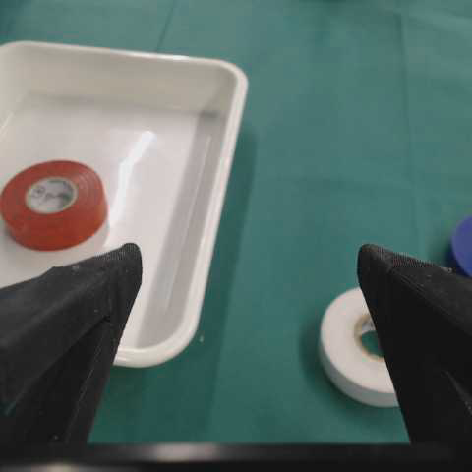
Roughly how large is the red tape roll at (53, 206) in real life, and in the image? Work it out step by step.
Physical size ~ 7.1 cm
Edge pixels: (4, 219), (103, 192)
Size in the image = sqrt((103 - 4)**2 + (219 - 192)**2) = 103 px
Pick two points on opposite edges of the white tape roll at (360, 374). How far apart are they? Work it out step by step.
Physical size ~ 6.6 cm
Edge pixels: (333, 302), (367, 403)
Size in the image = sqrt((367 - 333)**2 + (403 - 302)**2) = 107 px
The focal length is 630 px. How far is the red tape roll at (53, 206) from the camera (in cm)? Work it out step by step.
Depth = focal length * physical size / size in the image = 630 * 7.1 / 103 = 43.4 cm
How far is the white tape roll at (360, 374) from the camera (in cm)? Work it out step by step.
Depth = focal length * physical size / size in the image = 630 * 6.6 / 107 = 38.9 cm
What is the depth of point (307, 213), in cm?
47.7
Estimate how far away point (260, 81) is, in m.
0.58
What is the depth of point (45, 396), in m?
0.13
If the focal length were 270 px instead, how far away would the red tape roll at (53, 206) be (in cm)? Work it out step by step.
Depth = focal length * physical size / size in the image = 270 * 7.1 / 103 = 18.6 cm
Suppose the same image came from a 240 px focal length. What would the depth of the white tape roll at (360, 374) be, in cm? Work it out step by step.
Depth = focal length * physical size / size in the image = 240 * 6.6 / 107 = 14.8 cm
